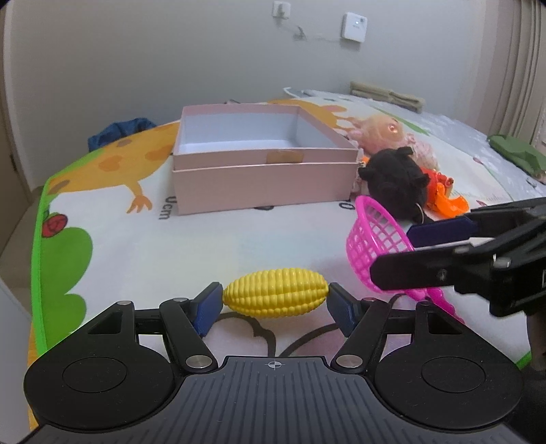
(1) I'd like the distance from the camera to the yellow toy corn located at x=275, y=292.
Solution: 13.1 cm
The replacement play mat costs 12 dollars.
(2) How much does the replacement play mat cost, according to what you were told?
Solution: 12 dollars
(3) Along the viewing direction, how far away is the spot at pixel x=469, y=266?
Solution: 7.9 cm
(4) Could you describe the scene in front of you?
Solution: I see a table covered by a mostly white mat with colorful patterns, with an open pink box towards the back and a group of colorful objects beside it. Nearer to me are a bumpy yellow object and a bright pink one, along with black parts at the bottom and right of my view. Behind the table there is a pale wall.
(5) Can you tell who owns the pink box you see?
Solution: No, I can't tell who owns it just from looking at it.
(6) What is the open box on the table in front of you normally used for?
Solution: Holding or storing things
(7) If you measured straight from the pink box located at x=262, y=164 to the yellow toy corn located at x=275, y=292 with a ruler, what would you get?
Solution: 14.9 cm
